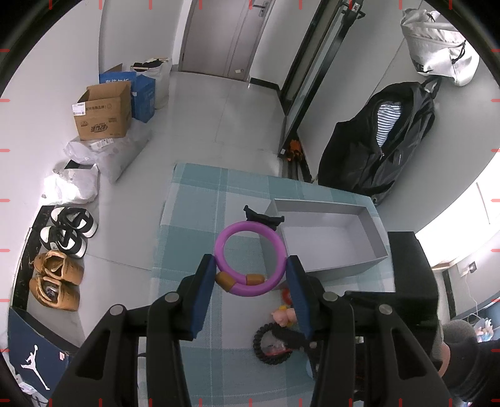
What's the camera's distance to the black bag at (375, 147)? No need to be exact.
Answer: 37 cm.
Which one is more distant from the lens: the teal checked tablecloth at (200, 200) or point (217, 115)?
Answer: Point (217, 115).
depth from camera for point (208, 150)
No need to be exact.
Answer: 100 cm.
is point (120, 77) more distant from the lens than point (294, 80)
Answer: No.
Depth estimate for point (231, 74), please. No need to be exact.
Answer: 183 cm.
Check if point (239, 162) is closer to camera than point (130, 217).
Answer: No.
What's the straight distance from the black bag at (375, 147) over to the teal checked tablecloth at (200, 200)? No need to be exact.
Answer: 41 cm.
